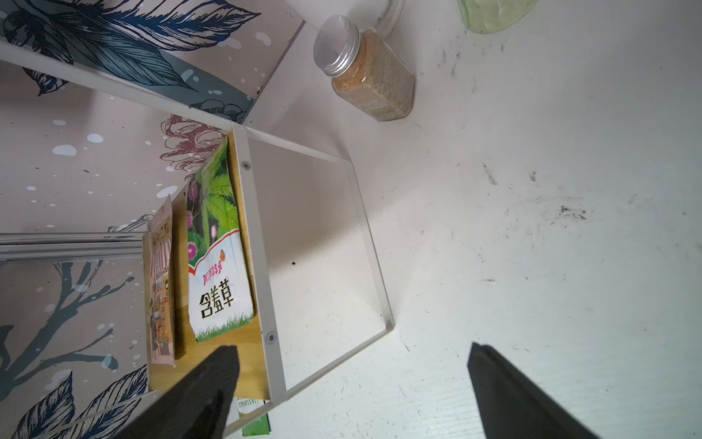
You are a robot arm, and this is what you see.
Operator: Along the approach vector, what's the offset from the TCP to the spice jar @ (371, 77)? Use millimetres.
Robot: Roughly 187 millimetres ahead of the tips.
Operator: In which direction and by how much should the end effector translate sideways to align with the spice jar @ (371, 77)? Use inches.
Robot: I'd say 0.6 inches right.
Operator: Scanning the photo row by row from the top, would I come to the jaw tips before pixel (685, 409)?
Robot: Yes.
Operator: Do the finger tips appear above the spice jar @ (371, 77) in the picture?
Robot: No.
